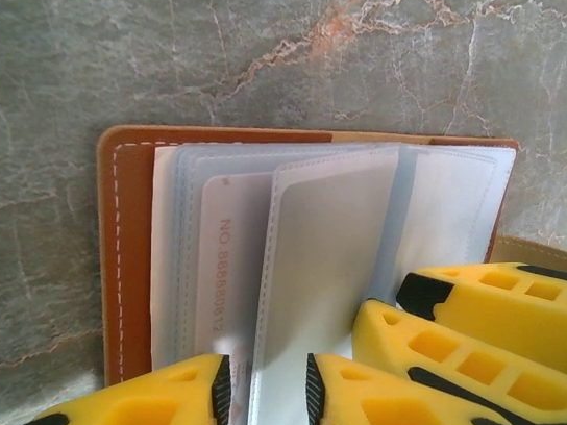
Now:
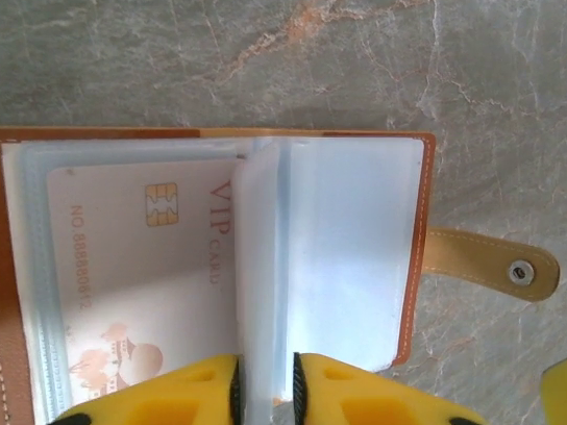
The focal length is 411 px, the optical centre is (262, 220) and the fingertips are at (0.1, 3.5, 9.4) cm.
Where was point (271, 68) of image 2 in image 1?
[287, 85]
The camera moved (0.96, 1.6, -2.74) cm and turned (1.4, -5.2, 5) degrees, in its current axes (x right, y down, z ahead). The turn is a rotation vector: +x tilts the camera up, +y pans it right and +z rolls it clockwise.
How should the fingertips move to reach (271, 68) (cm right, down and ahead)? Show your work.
Match in image 1: (287, 85)
Lens distortion: small
With the camera's turn undone = (287, 85) rotated by (-1.4, 5.2, -5) degrees = (313, 92)
Shift in x = 313 − 271 = 42 px
Pixels from centre = 313 − 262 = 51 px
Depth = (focal length × move right − pixels from centre × move ahead) ÷ shift = (411 × 0.96 − 51 × (-2.74)) ÷ 42 = (394.56 − (-139.74)) ÷ 42 = 534.3 ÷ 42 = 12.7 cm
Right of the camera = (x − centre x) × depth ÷ focal length = (271 − 262) × 12.7 ÷ 411 = 0.3 cm
Down from the camera = (y − centre y) × depth ÷ focal length = (68 − 220) × 12.7 ÷ 411 = -4.7 cm
Offset = (right, down, depth) − fingertips = (0.3, -4.7, 12.7) − (0.1, 3.5, 9.4) = (0.2, -8.2, 3.3) cm
Between the fingers? no
